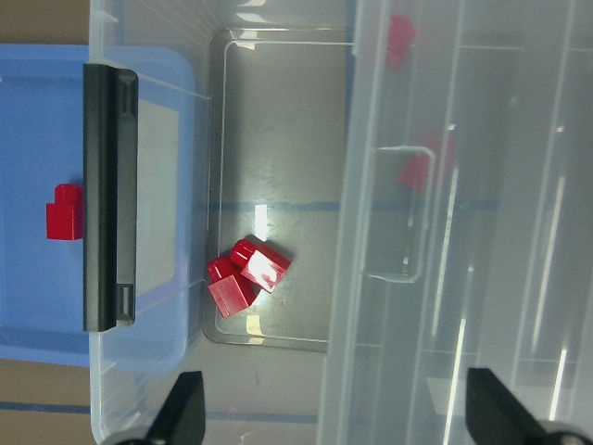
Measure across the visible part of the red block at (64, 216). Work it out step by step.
Actual span: about 5.7 cm
Edges: (64, 184), (64, 239)
Apparent span = 239 - 184 = 55 px
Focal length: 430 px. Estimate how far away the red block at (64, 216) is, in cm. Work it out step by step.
Distance from the camera = focal length * actual span / apparent span = 430 * 5.7 / 55 = 44.6 cm
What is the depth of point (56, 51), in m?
0.423
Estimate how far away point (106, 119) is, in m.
0.274
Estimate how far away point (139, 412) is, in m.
0.348
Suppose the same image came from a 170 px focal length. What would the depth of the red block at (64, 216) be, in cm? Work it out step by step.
Distance from the camera = focal length * actual span / apparent span = 170 * 5.7 / 55 = 17.6 cm
